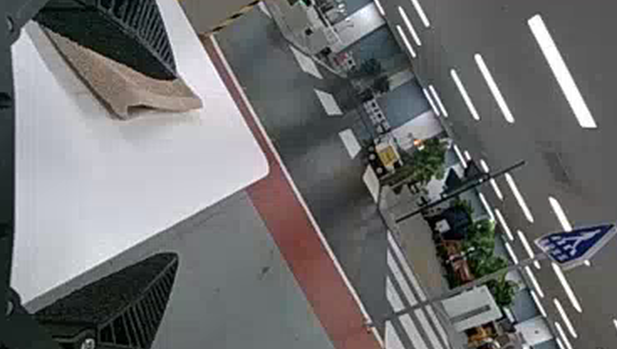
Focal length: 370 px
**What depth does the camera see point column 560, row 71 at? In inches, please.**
136.5 inches

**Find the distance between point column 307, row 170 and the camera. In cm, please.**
391.1 centimeters

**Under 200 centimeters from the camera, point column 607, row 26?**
no

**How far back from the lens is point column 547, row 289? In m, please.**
10.418 meters

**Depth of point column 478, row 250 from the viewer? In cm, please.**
1196.8 centimeters

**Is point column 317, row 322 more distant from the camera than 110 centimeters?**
yes

